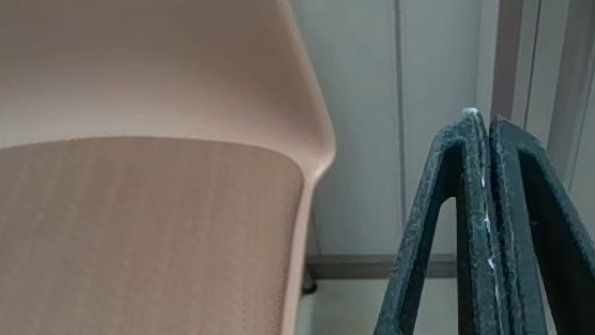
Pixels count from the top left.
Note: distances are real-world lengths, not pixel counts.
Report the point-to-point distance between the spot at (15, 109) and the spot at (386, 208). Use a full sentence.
A string stretched from the spot at (15, 109) to the spot at (386, 208) would measure 51.2 centimetres.
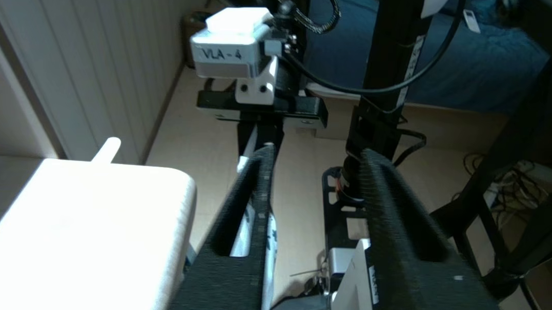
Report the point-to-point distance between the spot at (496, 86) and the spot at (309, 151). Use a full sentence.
A string stretched from the spot at (496, 86) to the spot at (309, 151) would measure 91.7 centimetres.
